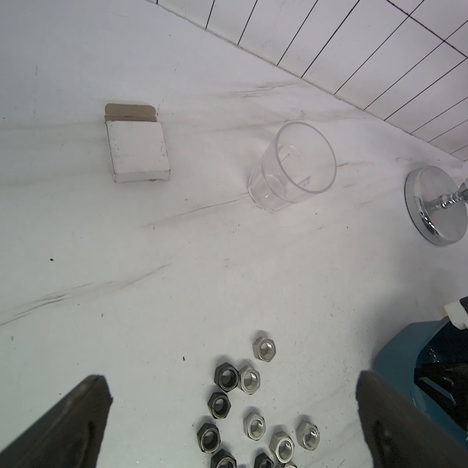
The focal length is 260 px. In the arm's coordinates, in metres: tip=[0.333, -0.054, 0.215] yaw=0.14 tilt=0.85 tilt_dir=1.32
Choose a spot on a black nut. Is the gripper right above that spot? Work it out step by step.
Black nut: pixel (226, 374)
Where the gripper would land: (144, 342)
Offset right in the image ~ 0.089 m
Offset up in the image ~ -0.034 m
Image right, in the arm's axes = (cos(yaw), sin(yaw)) = (cos(0.14), sin(0.14)) = (0.990, 0.140)
Image up, in the arm's axes = (-sin(yaw), cos(yaw)) = (-0.140, 0.990)
Move = offset right * image right + offset up * image up = 0.089 * (0.990, 0.140) + (-0.034) * (-0.140, 0.990) = (0.093, -0.021) m
Target = tip + move = (0.333, -0.054) + (0.093, -0.021) = (0.426, -0.075) m
Distance to move = sqrt(0.093**2 + (-0.021)**2) = 0.095 m
Lined up (within 0.02 m)? 0.095 >= 0.02, so no
